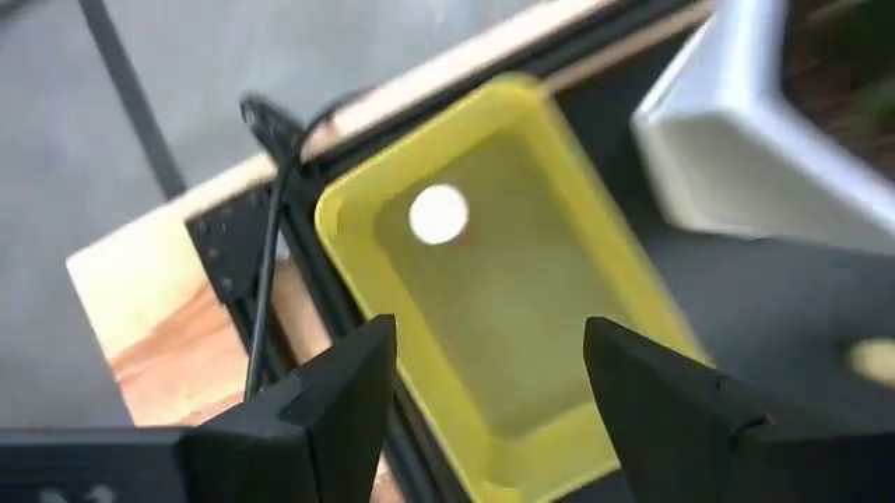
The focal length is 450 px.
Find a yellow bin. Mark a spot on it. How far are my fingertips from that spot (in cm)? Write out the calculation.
Where the fingertips would meet: pixel (493, 335), depth ≈ 11.0 cm
Yellow bin: pixel (477, 238), depth ≈ 30.5 cm
Ahead = object depth - fingertip depth = 30.5 - 11.0 = 19.5 cm
Right of the fingertips ≈ 0.7 cm
Down from the fingertips ≈ -3.1 cm
Total distance = √(ahead² + right² + down²) = √(19.5² + 0.7² + (-3.1)²) = 19.8 cm
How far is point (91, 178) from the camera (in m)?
1.308
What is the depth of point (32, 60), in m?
1.345
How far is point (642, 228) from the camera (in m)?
0.295
